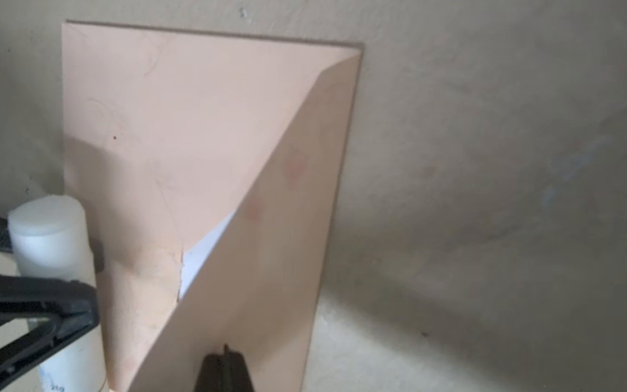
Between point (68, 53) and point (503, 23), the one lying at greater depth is point (68, 53).
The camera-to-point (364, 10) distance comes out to 10 cm.
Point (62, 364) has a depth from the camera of 13 cm.
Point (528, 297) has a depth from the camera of 11 cm.
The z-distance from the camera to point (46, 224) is 11 cm.
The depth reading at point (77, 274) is 12 cm.
